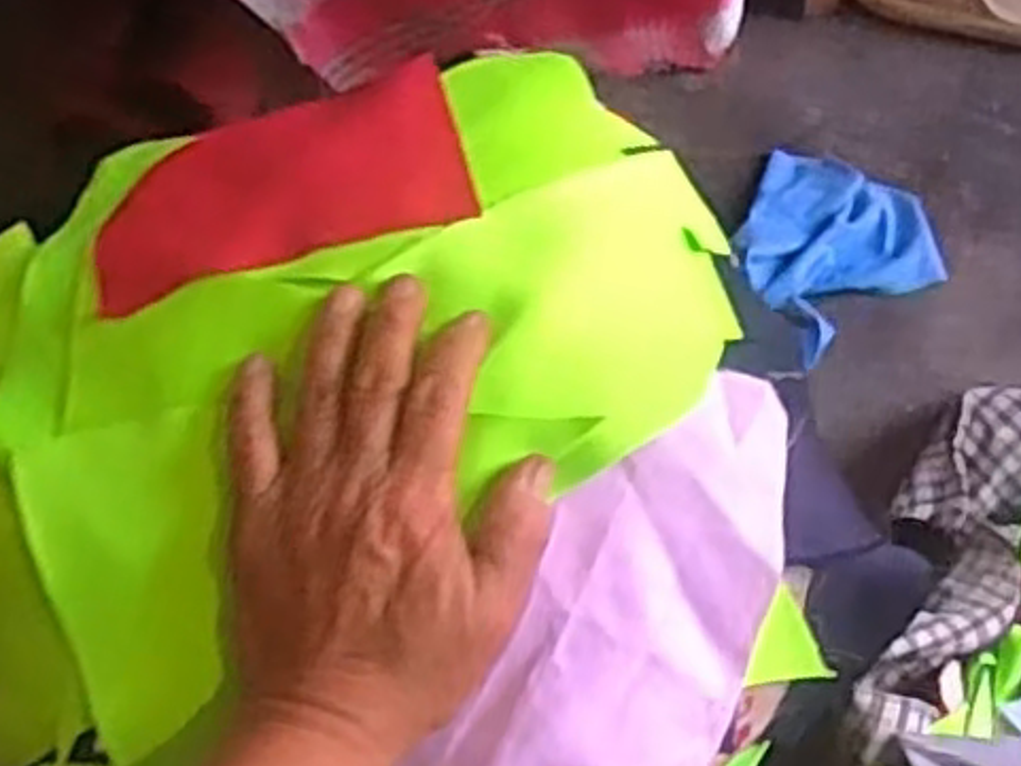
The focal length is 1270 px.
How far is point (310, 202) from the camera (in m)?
0.47
